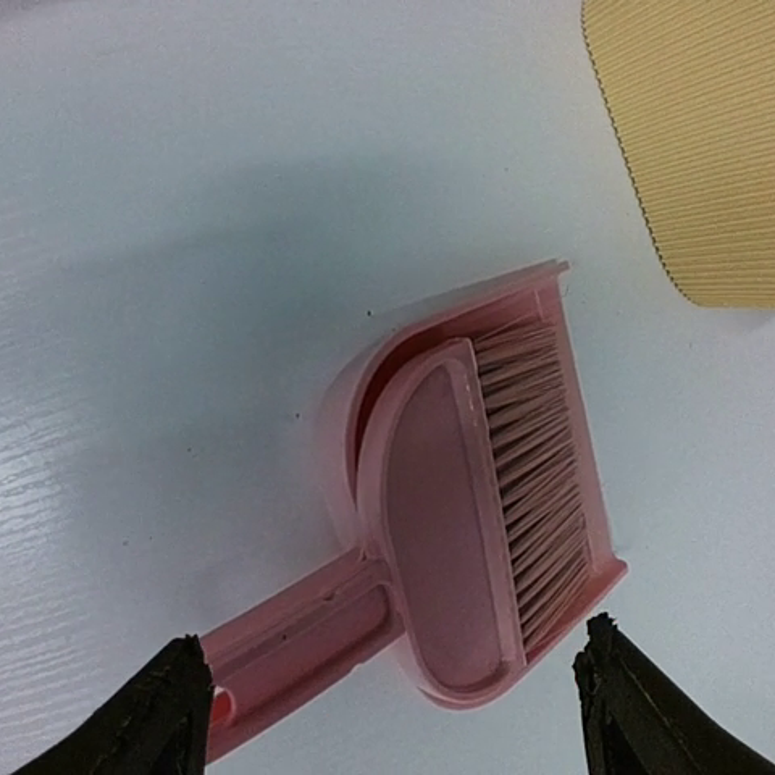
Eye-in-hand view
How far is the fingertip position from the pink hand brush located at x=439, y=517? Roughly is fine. 0.07m
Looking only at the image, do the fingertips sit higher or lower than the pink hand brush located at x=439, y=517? lower
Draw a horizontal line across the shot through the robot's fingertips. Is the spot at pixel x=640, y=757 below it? yes
